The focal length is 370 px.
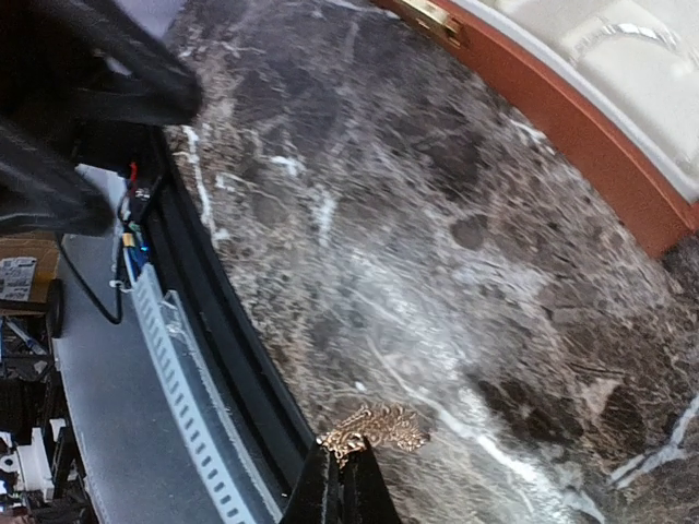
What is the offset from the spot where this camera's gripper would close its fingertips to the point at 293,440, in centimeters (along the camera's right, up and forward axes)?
(-2.6, -4.9, 10.1)

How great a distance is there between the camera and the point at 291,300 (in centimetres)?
20.6

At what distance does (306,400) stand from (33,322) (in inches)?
150.76

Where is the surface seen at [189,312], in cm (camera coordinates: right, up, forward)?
(-11.3, -3.8, 26.6)

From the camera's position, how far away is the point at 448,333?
5.94 inches

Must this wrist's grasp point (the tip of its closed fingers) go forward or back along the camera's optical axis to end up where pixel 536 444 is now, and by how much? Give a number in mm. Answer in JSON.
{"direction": "forward", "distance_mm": 28}

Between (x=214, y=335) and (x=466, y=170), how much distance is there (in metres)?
0.191

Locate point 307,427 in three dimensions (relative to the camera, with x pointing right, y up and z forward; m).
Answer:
(-0.017, -0.089, 0.190)

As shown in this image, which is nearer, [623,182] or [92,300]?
[623,182]

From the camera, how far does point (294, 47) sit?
233 millimetres

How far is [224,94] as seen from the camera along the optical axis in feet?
0.915

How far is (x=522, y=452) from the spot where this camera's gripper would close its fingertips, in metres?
0.083

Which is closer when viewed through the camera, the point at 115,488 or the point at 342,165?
the point at 342,165

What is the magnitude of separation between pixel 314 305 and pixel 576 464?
0.146 metres

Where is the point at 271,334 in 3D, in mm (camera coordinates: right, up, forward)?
(-39, -42, 213)

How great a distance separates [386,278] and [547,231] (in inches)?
2.96

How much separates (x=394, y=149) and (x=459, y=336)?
3.69 inches

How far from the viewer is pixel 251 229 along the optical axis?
234 millimetres

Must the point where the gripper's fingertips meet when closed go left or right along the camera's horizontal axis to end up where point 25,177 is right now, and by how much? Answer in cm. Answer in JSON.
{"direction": "left", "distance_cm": 6.6}

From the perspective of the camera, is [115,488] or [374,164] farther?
[115,488]

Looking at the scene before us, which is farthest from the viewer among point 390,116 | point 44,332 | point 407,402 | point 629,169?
point 44,332

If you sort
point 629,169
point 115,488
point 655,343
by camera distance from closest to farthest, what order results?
point 629,169
point 655,343
point 115,488

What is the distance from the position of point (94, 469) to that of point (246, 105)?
20.68 inches

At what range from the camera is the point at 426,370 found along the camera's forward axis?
0.155 metres

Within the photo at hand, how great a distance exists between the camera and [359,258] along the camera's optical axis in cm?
18.2

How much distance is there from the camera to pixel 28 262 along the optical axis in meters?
0.539

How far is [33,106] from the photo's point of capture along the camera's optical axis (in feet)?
0.310
